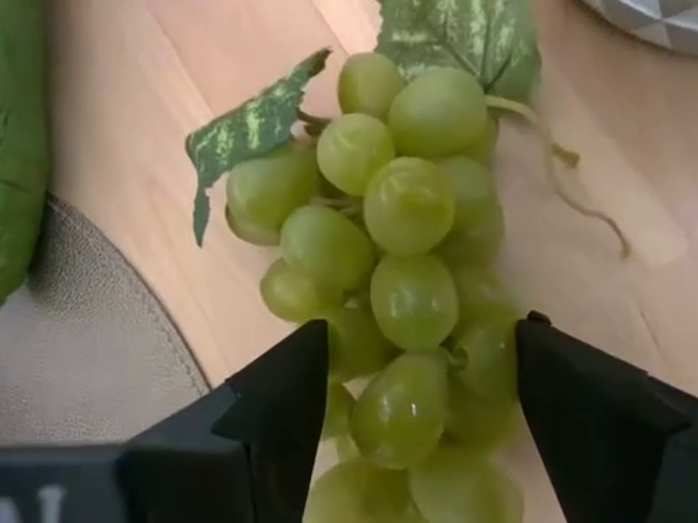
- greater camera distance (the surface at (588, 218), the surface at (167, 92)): The surface at (167, 92)
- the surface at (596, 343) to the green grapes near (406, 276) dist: 52 mm
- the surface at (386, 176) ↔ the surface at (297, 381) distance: 41 mm
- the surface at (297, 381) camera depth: 80 mm
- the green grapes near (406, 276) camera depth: 91 mm
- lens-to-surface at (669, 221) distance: 101 mm
